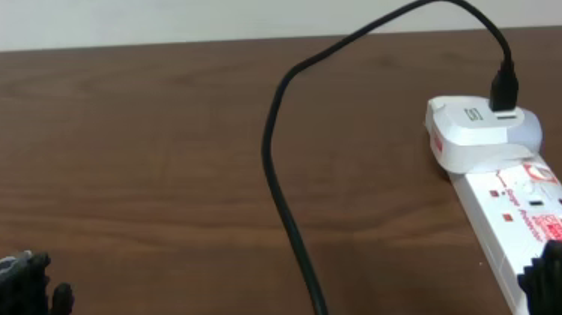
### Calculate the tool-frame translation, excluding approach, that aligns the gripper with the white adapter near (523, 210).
Right by 0.153 m; down by 0.107 m.

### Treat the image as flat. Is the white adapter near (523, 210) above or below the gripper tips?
Above.

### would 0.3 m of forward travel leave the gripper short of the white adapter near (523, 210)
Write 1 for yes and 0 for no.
0

